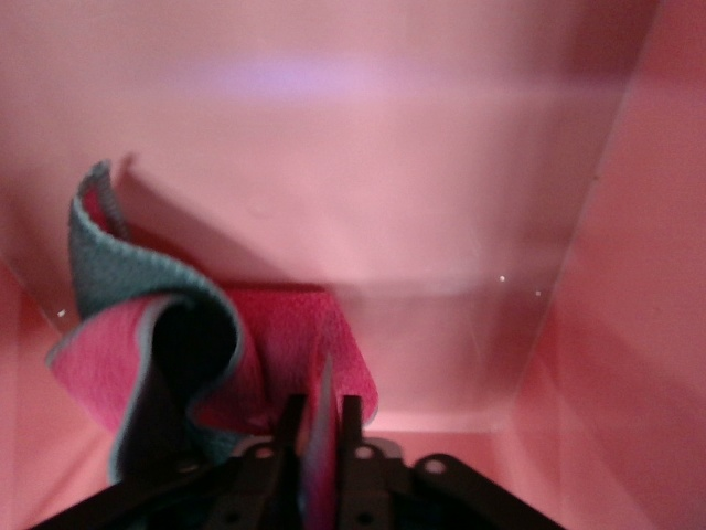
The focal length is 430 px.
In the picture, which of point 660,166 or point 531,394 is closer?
point 660,166

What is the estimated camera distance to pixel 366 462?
0.113m

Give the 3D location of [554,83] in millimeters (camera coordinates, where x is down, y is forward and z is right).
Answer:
(-50, 116, 54)

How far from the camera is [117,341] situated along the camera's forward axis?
13.2 centimetres

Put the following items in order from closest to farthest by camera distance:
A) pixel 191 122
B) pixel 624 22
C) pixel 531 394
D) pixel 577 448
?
pixel 624 22, pixel 191 122, pixel 577 448, pixel 531 394

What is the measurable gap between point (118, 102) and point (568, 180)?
0.454 feet

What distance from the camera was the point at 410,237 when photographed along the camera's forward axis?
15.1cm

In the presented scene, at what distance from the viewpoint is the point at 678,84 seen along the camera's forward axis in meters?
0.100

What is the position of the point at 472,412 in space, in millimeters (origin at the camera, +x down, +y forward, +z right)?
(75, 220, 61)

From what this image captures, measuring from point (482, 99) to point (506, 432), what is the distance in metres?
0.173

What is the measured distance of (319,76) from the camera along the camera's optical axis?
0.384 feet

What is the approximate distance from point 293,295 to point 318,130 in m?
0.065

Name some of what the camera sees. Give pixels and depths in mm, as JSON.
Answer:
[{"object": "cloth", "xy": [237, 369], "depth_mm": 142}, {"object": "bin floor", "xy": [442, 222], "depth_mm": 146}]

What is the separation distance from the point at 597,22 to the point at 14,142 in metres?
0.171

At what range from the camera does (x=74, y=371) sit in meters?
0.140

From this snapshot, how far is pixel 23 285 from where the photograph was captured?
0.174 m

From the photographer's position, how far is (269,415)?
15.1 centimetres

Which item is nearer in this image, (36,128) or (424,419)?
(36,128)
